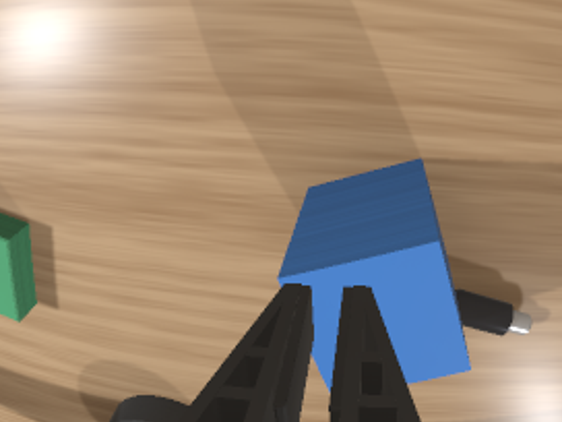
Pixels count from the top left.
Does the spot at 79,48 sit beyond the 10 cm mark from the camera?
yes
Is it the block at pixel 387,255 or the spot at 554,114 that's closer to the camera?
block at pixel 387,255
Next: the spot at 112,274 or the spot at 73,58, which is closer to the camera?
spot at 73,58
